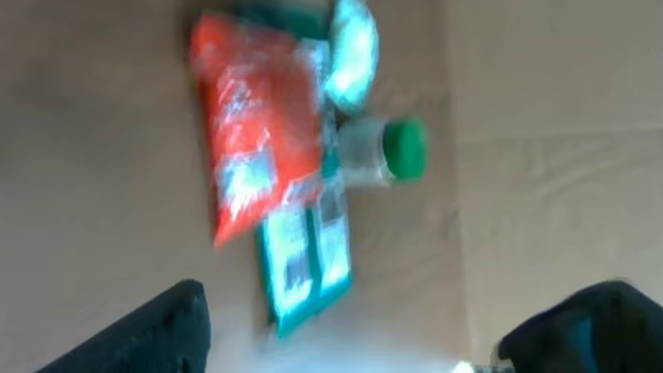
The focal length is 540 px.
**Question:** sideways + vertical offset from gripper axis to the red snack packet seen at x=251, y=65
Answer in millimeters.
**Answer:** left 110 / down 69

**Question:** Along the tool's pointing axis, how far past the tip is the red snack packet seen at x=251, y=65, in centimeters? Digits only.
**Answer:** 31.4

